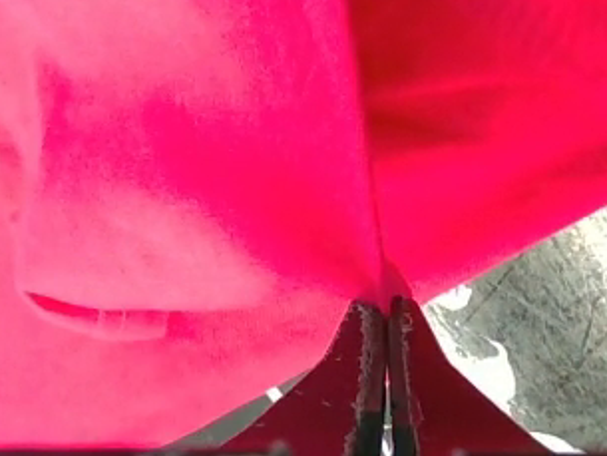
Q: How far does the spot at pixel (x=410, y=403) lie from the point of view of this shot?
A: 9.3 cm.
Q: How far does the spot at pixel (x=146, y=88) lie from the point of view of this shot?
A: 20.6 cm.
Q: How far does the spot at pixel (x=66, y=263) lie from the point of view of this shot?
A: 23.7 cm.
Q: How far does the spot at pixel (x=289, y=379) lie from the point of view of this shot?
A: 25.1 cm.
Q: How far does the spot at pixel (x=562, y=397) lie from the point of view of this shot?
A: 20.5 cm.
Q: How far does the spot at pixel (x=401, y=343) lie from the point of view of this shot?
A: 11.7 cm.
Q: Need depth of the spot at pixel (x=534, y=313) from the camera.
A: 19.9 cm.
